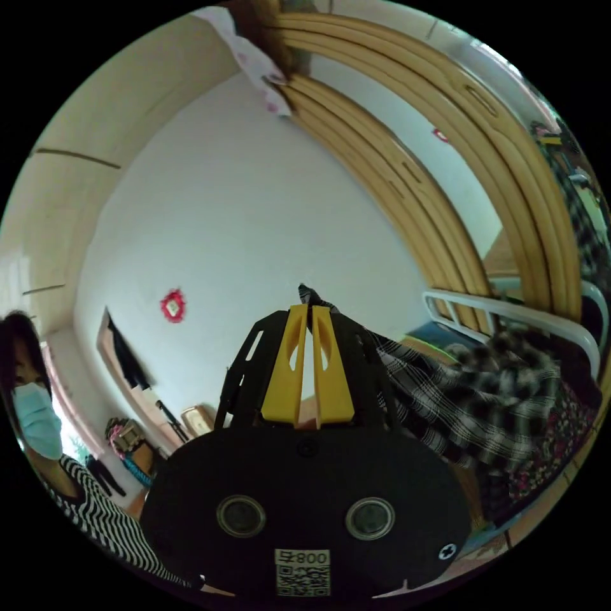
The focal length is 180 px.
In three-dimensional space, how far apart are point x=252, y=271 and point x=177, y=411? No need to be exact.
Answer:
164 centimetres
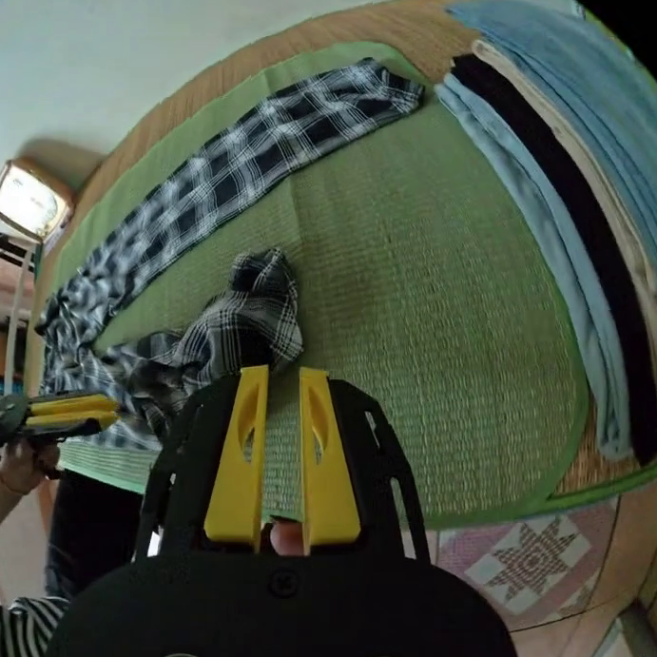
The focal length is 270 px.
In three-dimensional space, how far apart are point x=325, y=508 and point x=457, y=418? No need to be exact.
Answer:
17 centimetres
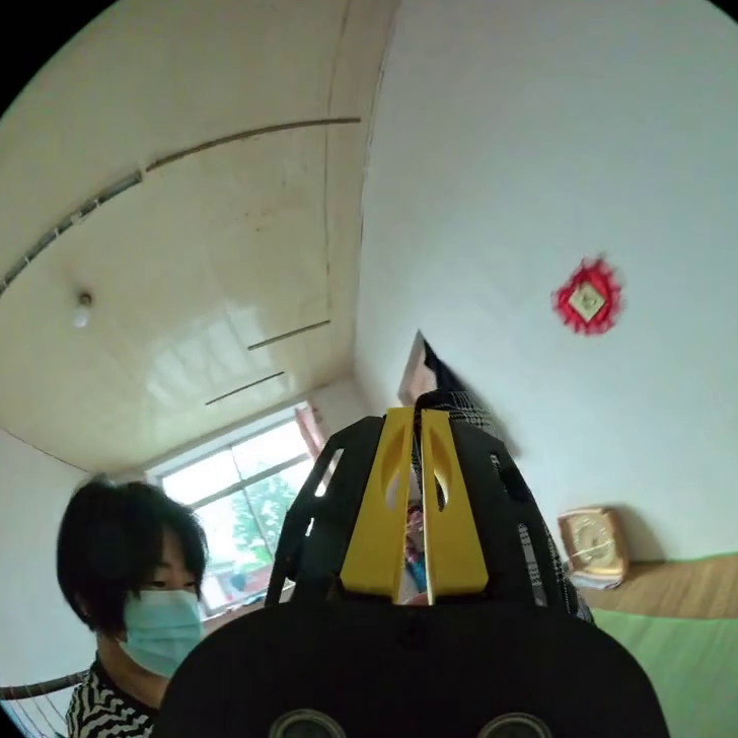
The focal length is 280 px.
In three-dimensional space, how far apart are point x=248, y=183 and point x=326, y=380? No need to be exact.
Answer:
291 centimetres
